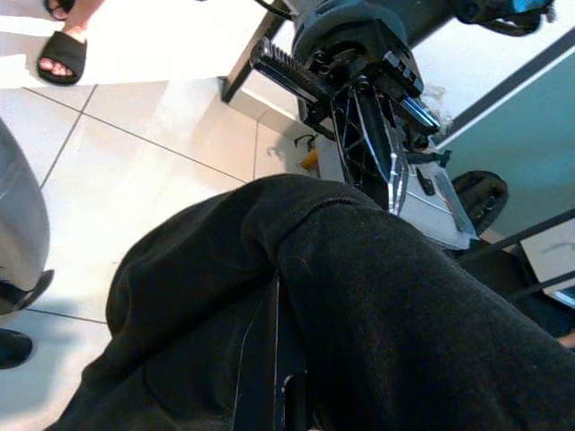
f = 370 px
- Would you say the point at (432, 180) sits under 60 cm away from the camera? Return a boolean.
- false
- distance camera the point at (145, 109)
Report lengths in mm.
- 1073 mm
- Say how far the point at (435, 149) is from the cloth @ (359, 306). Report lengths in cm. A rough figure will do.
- 130 cm
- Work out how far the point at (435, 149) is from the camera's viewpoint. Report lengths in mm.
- 1251 mm
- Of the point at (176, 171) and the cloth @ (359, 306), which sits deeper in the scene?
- the point at (176, 171)
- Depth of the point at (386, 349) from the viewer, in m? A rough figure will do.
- 0.06 m
